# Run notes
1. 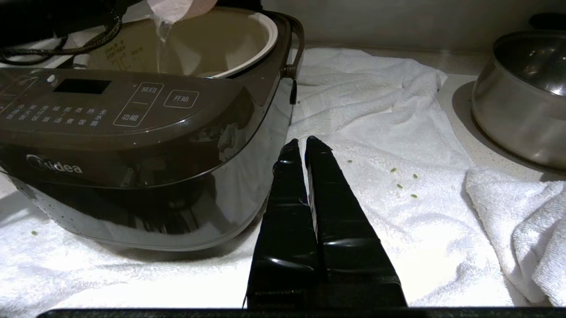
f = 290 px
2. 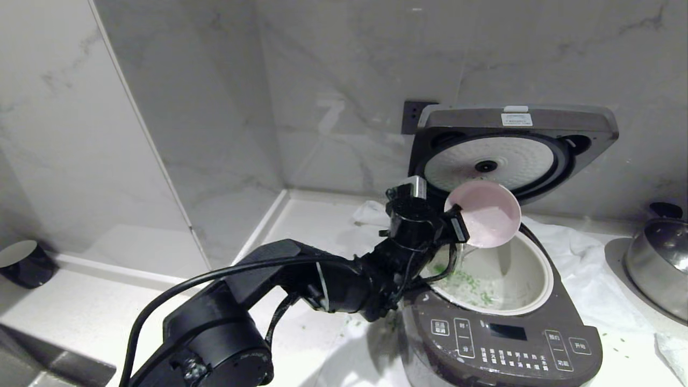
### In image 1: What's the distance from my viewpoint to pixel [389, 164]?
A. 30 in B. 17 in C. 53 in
B. 17 in

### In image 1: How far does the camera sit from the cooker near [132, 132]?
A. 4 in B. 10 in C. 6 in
C. 6 in

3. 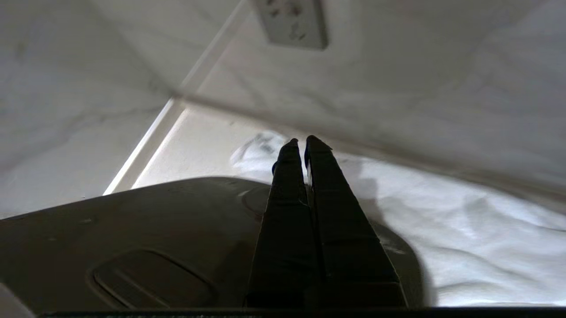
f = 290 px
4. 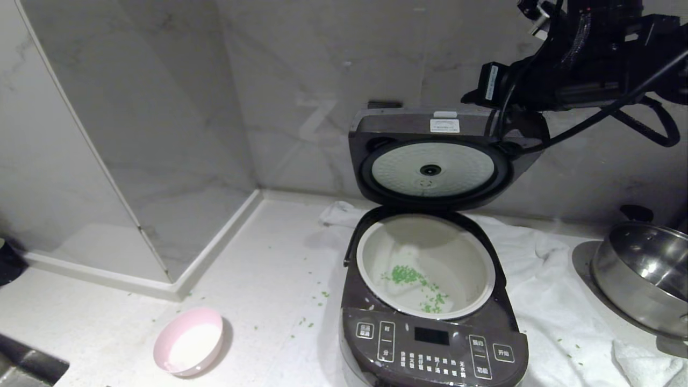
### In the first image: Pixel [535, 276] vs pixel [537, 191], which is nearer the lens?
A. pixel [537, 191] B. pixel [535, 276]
B. pixel [535, 276]

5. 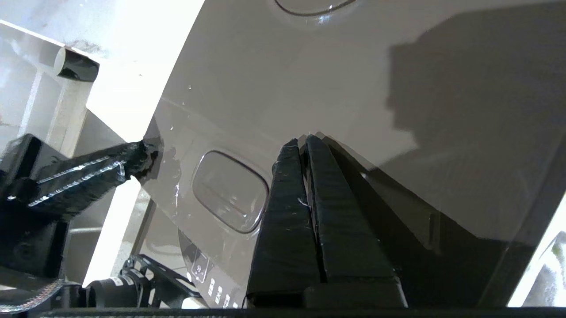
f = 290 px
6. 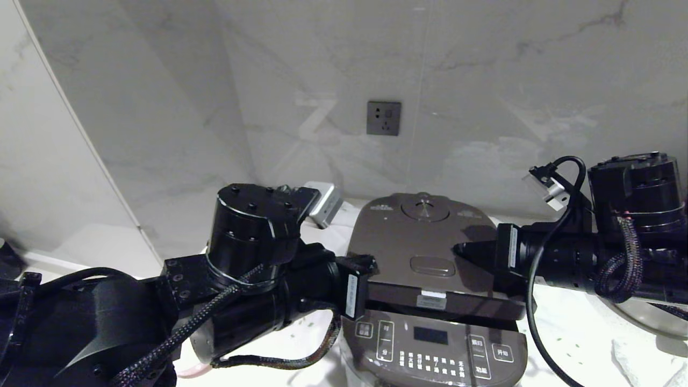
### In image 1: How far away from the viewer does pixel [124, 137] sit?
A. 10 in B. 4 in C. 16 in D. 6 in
D. 6 in

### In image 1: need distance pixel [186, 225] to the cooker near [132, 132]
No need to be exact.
4 in

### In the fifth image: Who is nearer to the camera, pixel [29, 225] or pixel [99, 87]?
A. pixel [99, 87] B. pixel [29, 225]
B. pixel [29, 225]

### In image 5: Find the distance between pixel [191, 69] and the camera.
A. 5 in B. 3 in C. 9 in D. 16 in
C. 9 in

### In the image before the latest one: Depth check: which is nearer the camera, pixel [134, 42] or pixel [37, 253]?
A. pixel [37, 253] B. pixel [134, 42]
A. pixel [37, 253]

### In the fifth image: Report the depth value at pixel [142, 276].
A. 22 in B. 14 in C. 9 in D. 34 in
A. 22 in

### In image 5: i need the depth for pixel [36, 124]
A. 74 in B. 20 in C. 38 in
C. 38 in

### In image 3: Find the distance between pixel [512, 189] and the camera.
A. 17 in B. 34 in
A. 17 in

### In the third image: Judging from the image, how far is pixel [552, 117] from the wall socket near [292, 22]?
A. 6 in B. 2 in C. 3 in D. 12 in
D. 12 in

